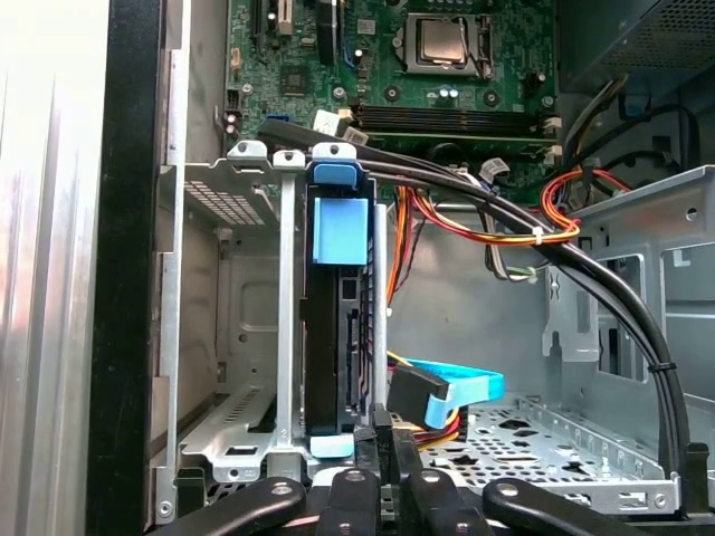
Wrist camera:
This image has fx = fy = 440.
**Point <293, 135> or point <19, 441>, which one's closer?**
point <293, 135>

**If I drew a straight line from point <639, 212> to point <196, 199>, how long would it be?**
9.4 in

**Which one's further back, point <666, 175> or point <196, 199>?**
point <666, 175>

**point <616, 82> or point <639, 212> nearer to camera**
point <639, 212>

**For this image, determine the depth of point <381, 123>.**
12.3 in

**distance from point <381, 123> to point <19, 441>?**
13.4 in

